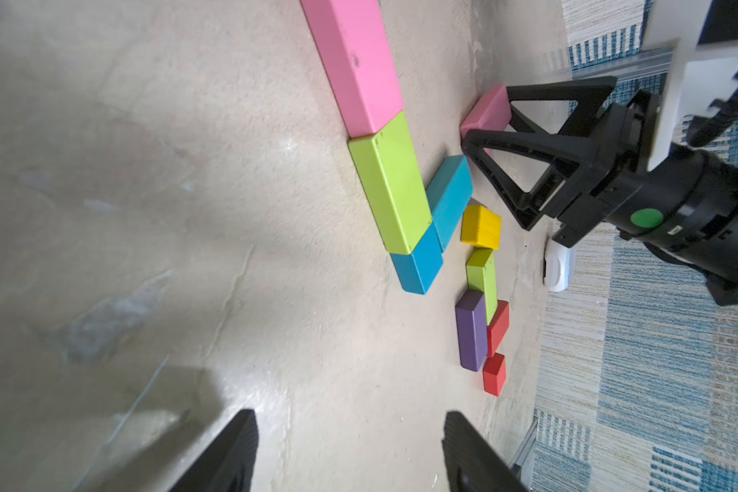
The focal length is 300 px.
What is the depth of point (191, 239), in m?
0.085
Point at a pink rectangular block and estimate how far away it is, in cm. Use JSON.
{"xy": [345, 21], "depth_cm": 10.5}
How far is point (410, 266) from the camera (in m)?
0.159
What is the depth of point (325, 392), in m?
0.132
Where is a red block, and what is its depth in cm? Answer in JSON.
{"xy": [493, 367], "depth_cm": 30.9}
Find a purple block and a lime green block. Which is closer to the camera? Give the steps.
Purple block: at (472, 302), depth ≈ 24.1 cm
Lime green block: at (383, 152), depth ≈ 12.6 cm
Compare the depths: 12.6 < 24.1
Closer: lime green block
